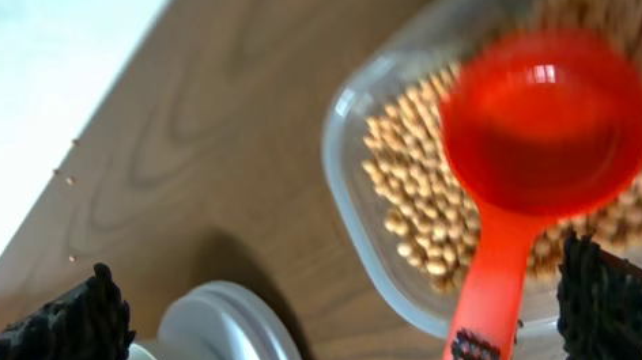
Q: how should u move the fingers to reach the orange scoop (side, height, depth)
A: right by 77 mm / up by 9 mm / forward by 68 mm
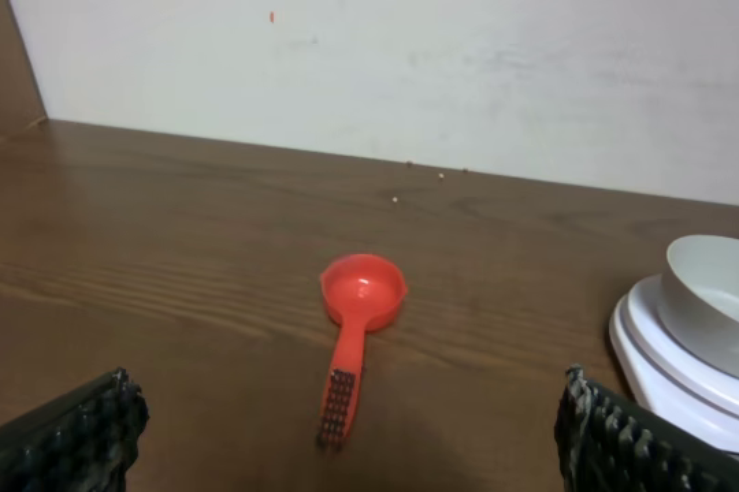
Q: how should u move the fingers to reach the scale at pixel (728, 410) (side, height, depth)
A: right by 231 mm / down by 138 mm / forward by 128 mm
